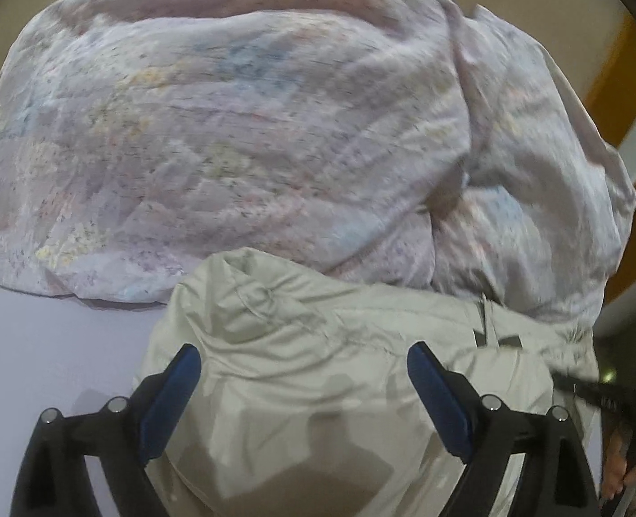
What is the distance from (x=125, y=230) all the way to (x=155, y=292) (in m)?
0.06

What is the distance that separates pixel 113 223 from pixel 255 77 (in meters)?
0.17

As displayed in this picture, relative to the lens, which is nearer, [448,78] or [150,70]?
[150,70]

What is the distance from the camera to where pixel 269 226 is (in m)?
0.21

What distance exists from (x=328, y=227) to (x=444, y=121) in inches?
5.50

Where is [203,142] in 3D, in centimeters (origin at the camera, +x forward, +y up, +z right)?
(17.0, 8.1, -7.8)

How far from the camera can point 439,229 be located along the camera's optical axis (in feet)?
0.98

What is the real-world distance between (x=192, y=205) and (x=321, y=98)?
12.3 cm

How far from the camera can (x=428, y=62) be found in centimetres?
17.2

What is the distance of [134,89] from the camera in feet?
0.45

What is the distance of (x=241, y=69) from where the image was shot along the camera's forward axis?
0.496 feet

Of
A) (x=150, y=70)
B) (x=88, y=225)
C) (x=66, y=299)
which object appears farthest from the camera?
(x=66, y=299)

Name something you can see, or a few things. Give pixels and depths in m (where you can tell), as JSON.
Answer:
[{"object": "bulky floral lilac duvet", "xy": [226, 142], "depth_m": 0.174}, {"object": "lilac bed sheet", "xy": [46, 340]}, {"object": "orange-brown wall panel", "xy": [613, 83]}, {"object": "pale beige jacket", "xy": [316, 385]}]

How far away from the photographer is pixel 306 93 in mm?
172

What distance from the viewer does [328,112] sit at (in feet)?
0.60

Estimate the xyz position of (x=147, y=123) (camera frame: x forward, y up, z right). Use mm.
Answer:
(151, 96, -117)

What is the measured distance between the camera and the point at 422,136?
20.7 cm

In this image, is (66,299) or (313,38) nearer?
(313,38)
